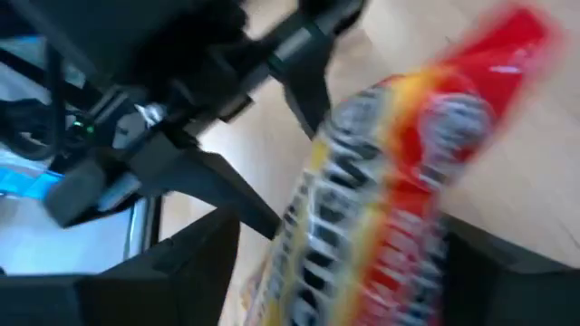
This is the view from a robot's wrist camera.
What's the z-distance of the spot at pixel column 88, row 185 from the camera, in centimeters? Around 12.3 centimeters
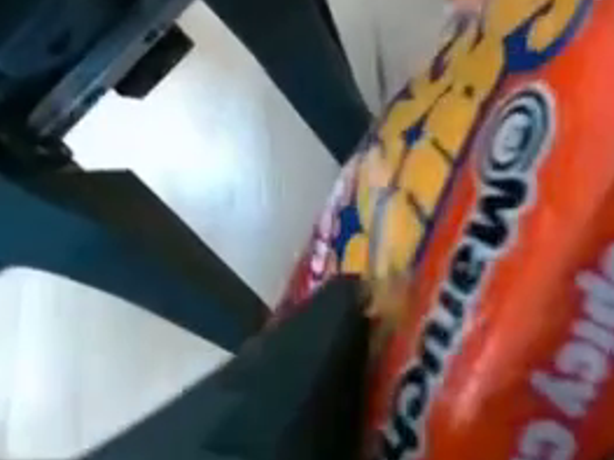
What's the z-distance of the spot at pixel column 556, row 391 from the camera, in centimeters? Around 6.4 centimeters
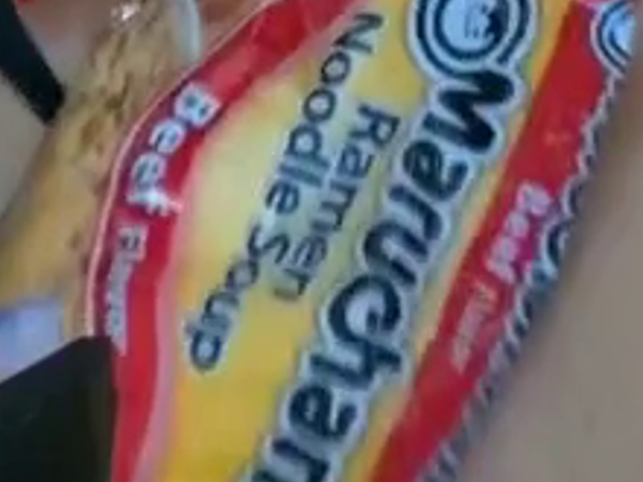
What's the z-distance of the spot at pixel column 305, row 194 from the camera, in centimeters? Around 15.7 centimeters
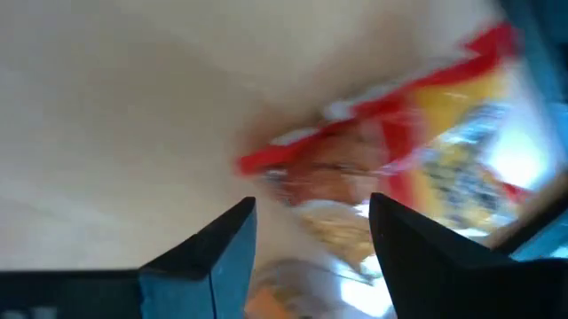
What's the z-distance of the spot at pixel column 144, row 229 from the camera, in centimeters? Around 14.1 centimeters
